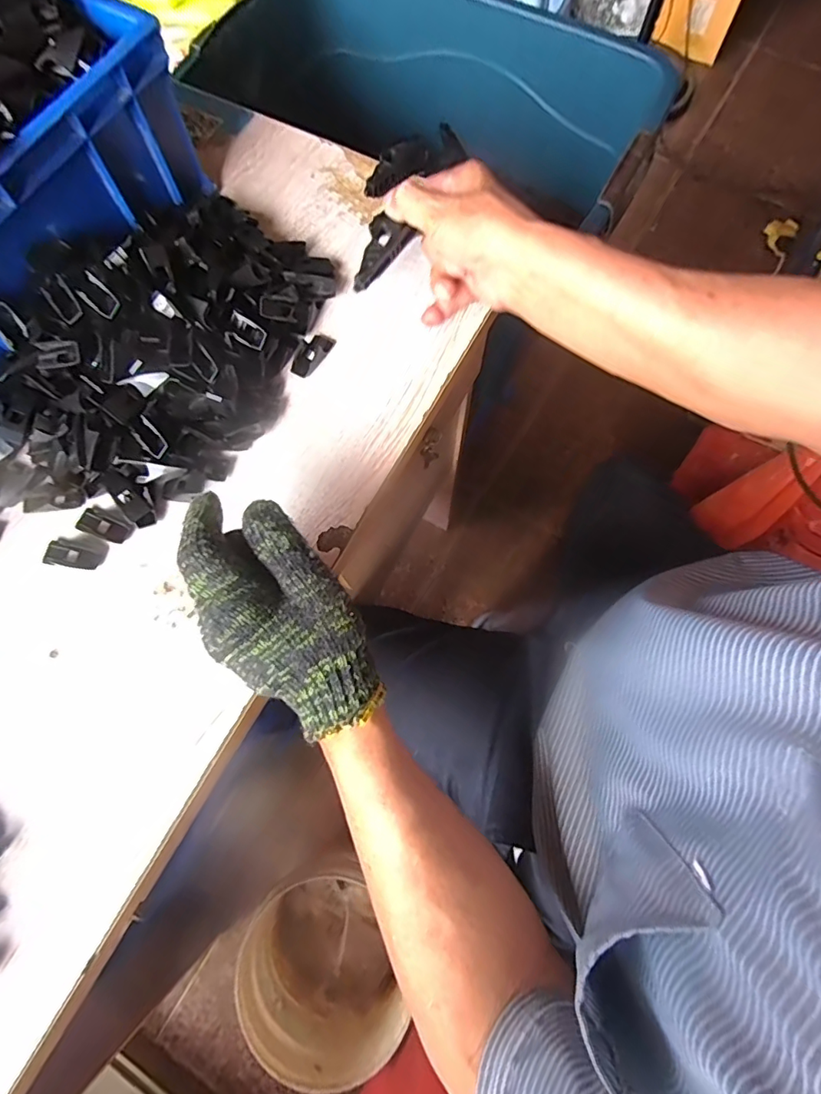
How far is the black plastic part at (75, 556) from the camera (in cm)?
36.8
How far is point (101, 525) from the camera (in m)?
0.370
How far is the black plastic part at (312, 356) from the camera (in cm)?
41.6
